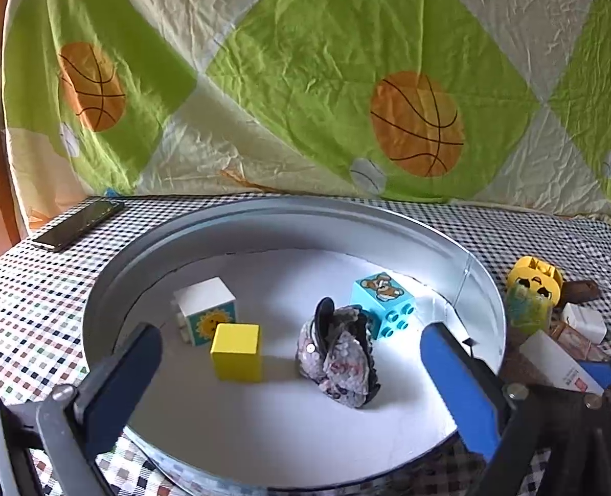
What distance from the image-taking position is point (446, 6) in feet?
1.039

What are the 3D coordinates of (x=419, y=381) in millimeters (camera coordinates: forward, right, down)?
(189, 78, 91)

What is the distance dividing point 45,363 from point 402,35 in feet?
1.784

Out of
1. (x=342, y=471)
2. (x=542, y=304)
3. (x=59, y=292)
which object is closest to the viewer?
(x=342, y=471)

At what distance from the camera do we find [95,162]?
0.429m

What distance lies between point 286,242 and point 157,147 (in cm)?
28.3

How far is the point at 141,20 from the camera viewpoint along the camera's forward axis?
0.333m

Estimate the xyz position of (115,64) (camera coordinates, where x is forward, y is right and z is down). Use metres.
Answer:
(0.355, -0.290, -0.283)

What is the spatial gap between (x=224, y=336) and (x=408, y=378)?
0.409 feet

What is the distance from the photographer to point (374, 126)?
16.38 inches

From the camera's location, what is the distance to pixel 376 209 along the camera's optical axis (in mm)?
292

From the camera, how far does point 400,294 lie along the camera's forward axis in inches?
8.76

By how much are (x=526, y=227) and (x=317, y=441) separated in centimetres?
48.6

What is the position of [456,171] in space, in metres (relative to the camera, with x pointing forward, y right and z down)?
(0.450, 0.243, -0.119)

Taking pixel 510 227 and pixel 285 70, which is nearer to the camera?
pixel 285 70

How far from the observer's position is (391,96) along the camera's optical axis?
1.285ft

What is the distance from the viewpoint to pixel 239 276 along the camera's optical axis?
0.944ft

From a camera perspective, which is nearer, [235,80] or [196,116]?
[235,80]

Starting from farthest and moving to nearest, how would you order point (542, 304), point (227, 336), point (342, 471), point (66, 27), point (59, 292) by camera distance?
point (66, 27) > point (59, 292) > point (542, 304) > point (227, 336) > point (342, 471)

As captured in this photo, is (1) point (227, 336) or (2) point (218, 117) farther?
(2) point (218, 117)

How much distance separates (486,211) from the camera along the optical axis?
48.4cm

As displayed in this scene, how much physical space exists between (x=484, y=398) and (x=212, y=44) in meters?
0.470

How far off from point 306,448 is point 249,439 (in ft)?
0.104
